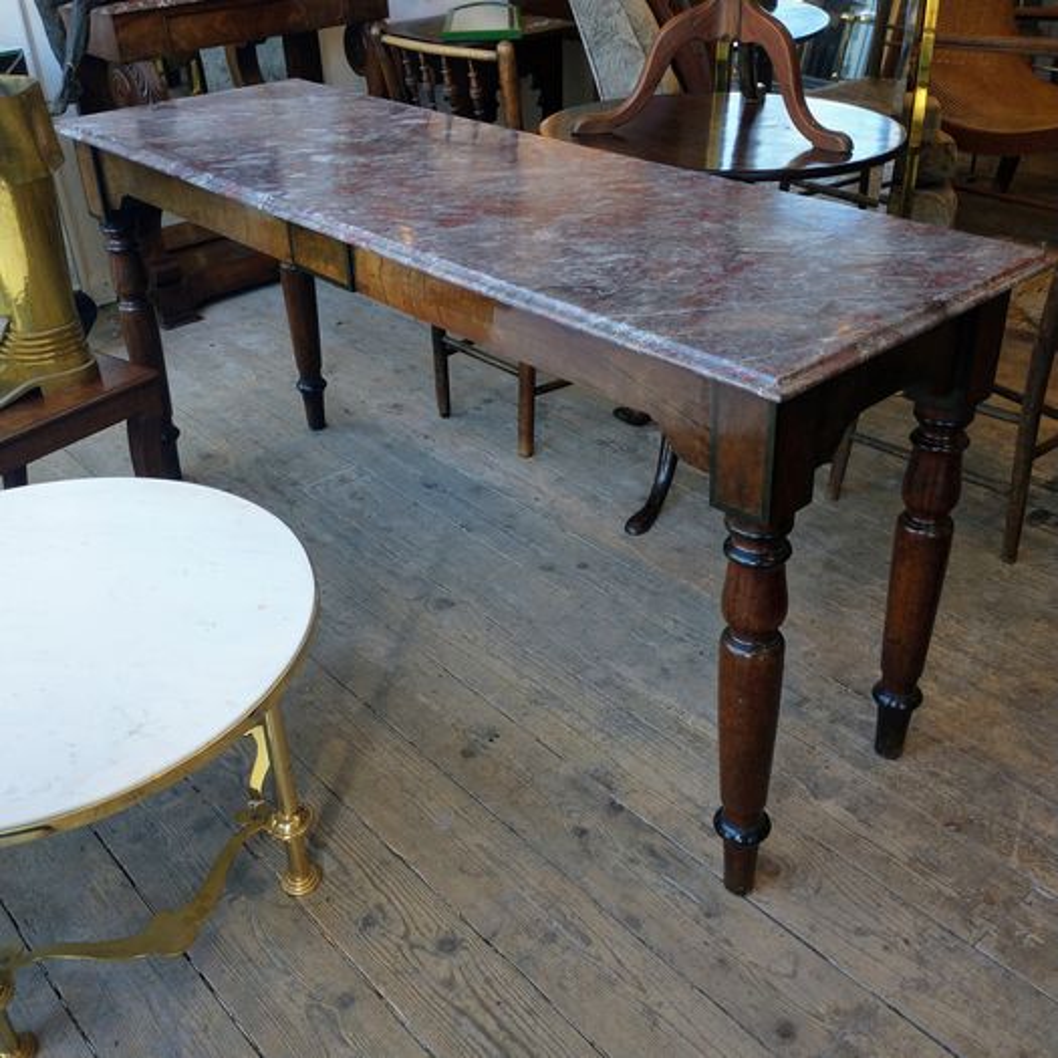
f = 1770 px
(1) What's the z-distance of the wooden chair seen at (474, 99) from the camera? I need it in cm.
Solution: 371.3 centimeters
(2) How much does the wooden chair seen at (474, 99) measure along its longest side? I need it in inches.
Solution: 34.9 inches
